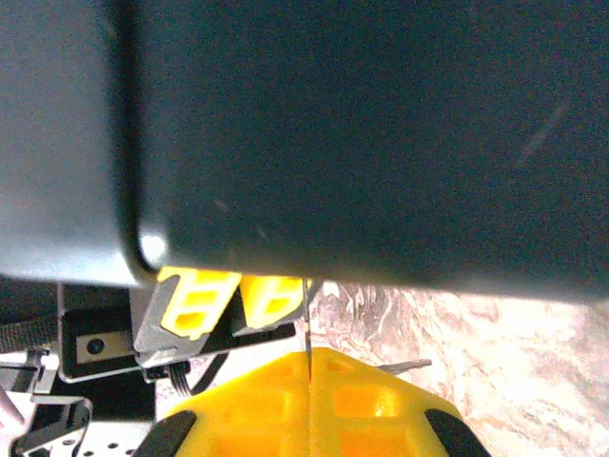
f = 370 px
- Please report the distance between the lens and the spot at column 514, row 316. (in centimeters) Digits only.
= 10.7
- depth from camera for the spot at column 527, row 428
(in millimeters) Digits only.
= 103
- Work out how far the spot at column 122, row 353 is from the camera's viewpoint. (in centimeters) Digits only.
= 14.3
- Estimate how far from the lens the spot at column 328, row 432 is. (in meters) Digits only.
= 0.057
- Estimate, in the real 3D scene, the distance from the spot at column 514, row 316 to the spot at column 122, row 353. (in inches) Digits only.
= 5.4
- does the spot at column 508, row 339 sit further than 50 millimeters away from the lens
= yes
